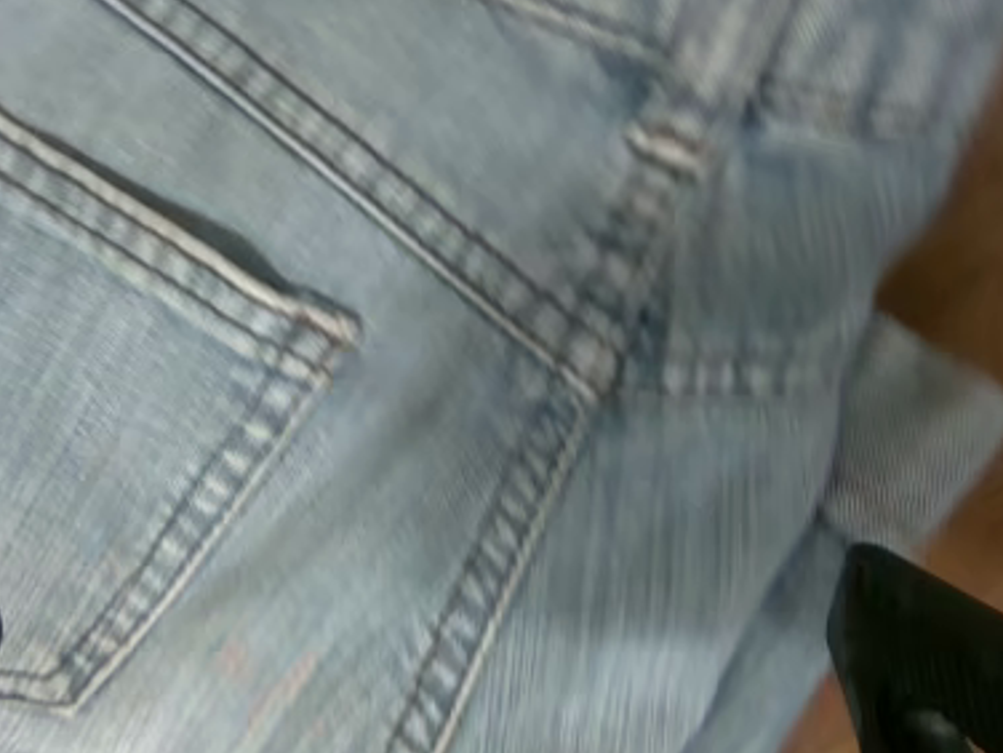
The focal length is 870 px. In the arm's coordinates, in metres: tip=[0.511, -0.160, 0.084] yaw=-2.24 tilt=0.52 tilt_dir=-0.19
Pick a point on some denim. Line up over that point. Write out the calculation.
Denim: at (326, 508)
Spot straight below the gripper: (512, 457)
Error right in the picture: about -0.038 m
Error up in the picture: about -0.013 m
Picture right, in the arm's axes = (cos(yaw), sin(yaw)) = (cos(-2.24), sin(-2.24)) = (-0.620, -0.784)
Picture up, in the arm's axes = (-sin(yaw), cos(yaw)) = (0.784, -0.620)
Move = error right * picture right + error up * picture up = -0.038 * (-0.620, -0.784) + (-0.013) * (0.784, -0.620) = (0.013, 0.038) m
New position = tip + move = (0.511, -0.160) + (0.013, 0.038) = (0.524, -0.122) m
Distance to move = sqrt(0.013^2 + 0.038^2) = 0.040 m
Already lined up (within 0.02 m)? 0.040 >= 0.02, so no
